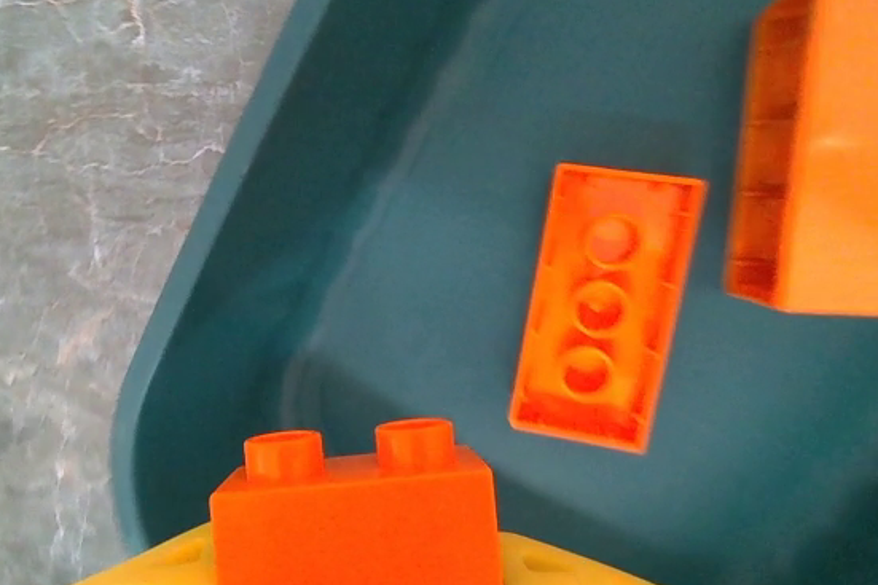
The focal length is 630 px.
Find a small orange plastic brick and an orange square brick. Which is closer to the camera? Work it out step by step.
Small orange plastic brick: at (619, 235), depth ~ 14.3 cm
Orange square brick: at (803, 251), depth ~ 11.8 cm
Compare the depths: 11.8 < 14.3
Answer: orange square brick
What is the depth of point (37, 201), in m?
0.194
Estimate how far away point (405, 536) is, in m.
0.064
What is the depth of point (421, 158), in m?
0.160
